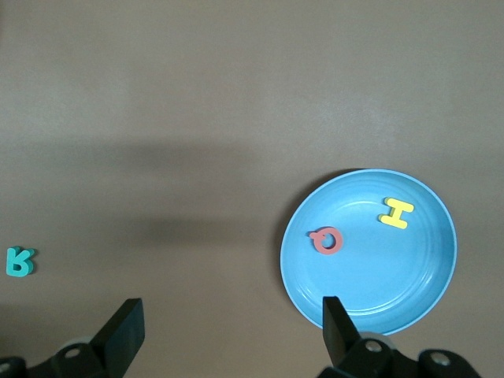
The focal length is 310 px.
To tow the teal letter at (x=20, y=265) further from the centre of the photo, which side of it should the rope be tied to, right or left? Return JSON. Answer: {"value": "left"}
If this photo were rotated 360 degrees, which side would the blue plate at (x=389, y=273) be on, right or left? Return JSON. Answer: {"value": "right"}
